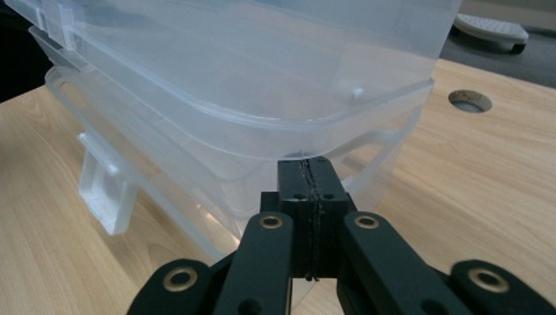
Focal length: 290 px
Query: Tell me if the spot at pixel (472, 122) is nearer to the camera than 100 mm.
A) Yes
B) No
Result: B
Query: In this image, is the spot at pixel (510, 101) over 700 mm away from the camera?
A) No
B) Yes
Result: A
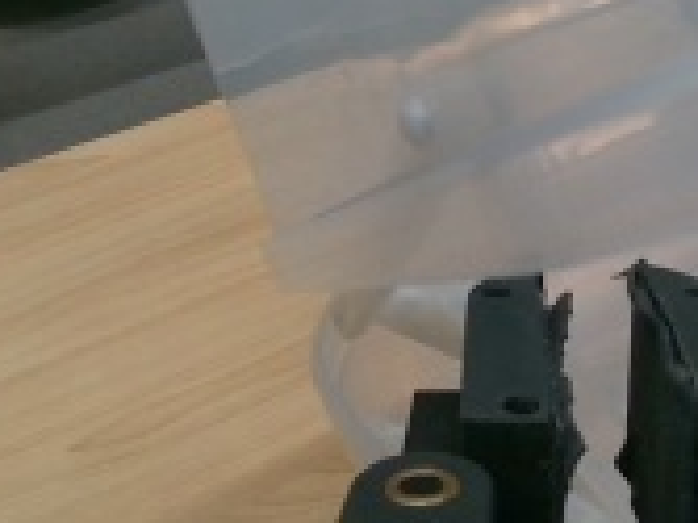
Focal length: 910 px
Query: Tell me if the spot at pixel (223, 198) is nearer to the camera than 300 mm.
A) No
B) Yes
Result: A
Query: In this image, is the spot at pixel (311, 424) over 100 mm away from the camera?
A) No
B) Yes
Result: B
